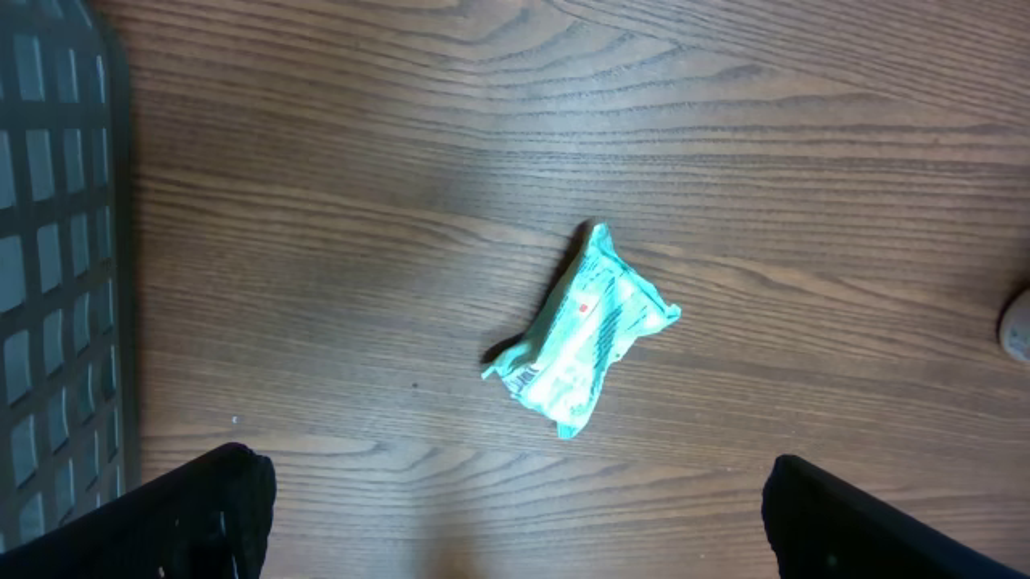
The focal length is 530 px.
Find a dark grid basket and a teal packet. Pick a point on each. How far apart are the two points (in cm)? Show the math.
Dark grid basket: pixel (70, 451), depth ~ 23.5 cm
Teal packet: pixel (605, 307), depth ~ 31.2 cm
Difference across the image ~ 26.4 cm
Depth difference = 31.2 - 23.5 = 7.7 cm
Distance = sqrt(difference across the image**2 + depth difference**2) = sqrt(26.4**2 + 7.7**2) = 27.5 cm
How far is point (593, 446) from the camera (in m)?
0.380
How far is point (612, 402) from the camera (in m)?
0.371
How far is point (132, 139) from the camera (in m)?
0.284
